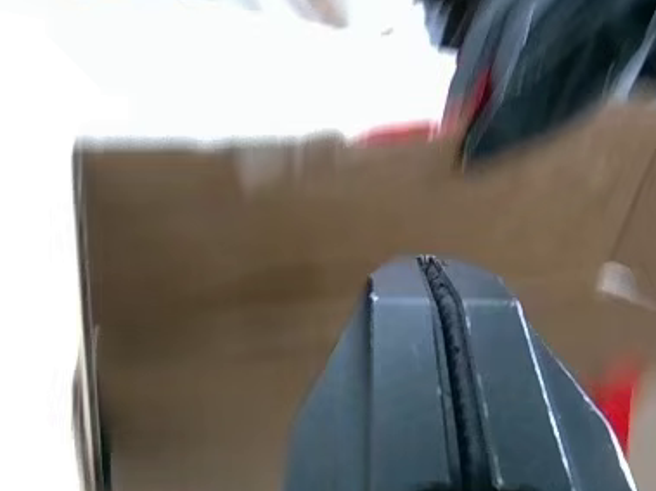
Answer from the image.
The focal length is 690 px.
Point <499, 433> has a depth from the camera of 6 centimeters.
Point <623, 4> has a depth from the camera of 13 centimeters.
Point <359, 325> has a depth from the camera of 7 centimeters.
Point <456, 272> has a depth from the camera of 8 centimeters.
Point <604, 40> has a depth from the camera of 13 centimeters.
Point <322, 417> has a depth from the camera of 6 centimeters.
